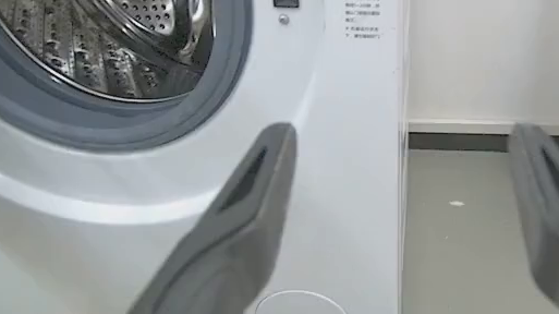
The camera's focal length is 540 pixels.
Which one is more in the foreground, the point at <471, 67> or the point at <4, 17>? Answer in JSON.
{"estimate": "point at <4, 17>"}
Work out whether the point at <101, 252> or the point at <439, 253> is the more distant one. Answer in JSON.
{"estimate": "point at <439, 253>"}
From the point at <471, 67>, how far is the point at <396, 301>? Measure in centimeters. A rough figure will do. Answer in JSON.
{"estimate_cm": 52}
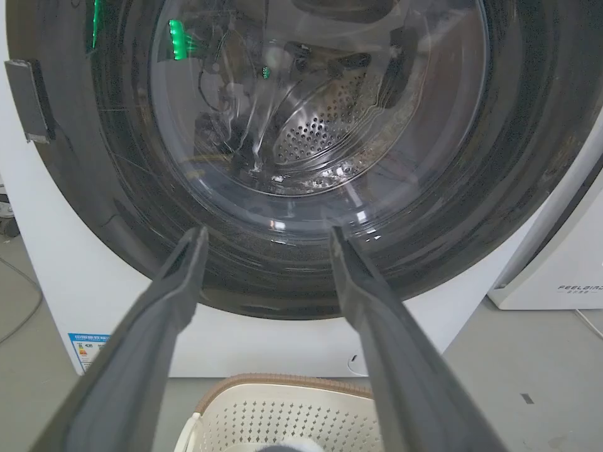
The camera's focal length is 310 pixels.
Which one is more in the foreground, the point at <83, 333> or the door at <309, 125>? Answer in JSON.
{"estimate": "door at <309, 125>"}
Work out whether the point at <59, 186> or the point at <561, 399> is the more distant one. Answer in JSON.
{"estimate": "point at <561, 399>"}
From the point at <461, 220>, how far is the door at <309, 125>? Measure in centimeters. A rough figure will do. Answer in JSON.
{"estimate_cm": 19}
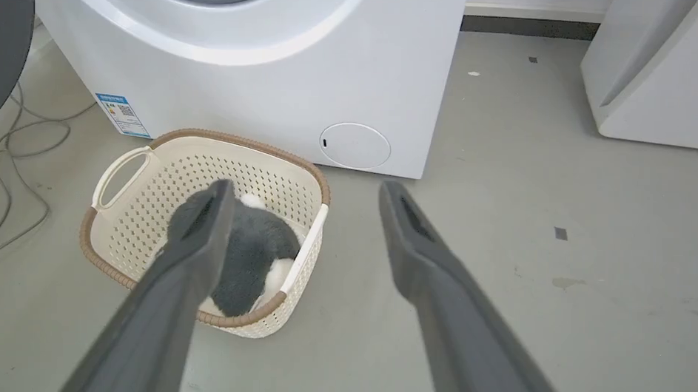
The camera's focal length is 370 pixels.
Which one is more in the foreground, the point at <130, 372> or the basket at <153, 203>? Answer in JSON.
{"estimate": "point at <130, 372>"}
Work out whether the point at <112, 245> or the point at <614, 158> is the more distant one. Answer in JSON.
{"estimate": "point at <614, 158>"}
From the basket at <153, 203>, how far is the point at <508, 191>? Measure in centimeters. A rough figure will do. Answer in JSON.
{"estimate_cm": 58}
